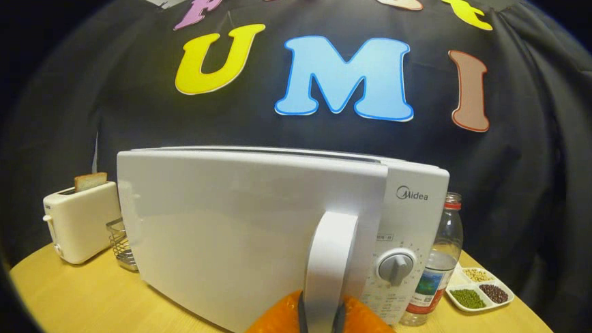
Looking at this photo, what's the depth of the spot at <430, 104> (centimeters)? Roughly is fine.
48 cm.
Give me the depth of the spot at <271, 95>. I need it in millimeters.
The camera is 580 mm from the spot at <271, 95>.
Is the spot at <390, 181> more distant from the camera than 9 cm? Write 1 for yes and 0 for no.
1
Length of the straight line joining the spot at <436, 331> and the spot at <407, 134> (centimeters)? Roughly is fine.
Roughly 48 cm.
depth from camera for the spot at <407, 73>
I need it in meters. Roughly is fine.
The depth is 0.49 m.
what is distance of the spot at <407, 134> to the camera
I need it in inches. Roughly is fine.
Roughly 20 in.
